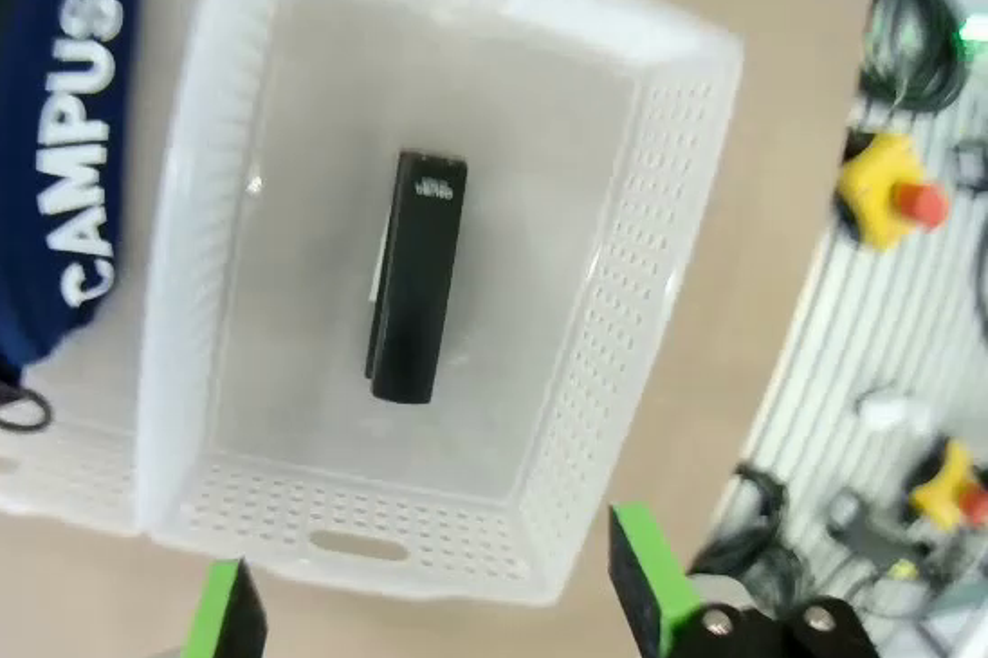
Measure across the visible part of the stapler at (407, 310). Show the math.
Physical size ≈ 11.2 cm
Opposite edges: (394, 400), (431, 154)
Apparent size = √((431 − 394)² + (400 − 154)²) = 249 px
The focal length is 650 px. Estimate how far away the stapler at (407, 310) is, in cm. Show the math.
Distance from the camera = focal length × physical size / apparent size = 650 × 11.2 / 249 = 29.2 cm
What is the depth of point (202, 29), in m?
0.22
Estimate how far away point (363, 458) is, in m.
0.37
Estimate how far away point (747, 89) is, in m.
0.31
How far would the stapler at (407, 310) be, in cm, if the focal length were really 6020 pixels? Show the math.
Distance from the camera = focal length × physical size / apparent size = 6020 × 11.2 / 249 = 270.8 cm
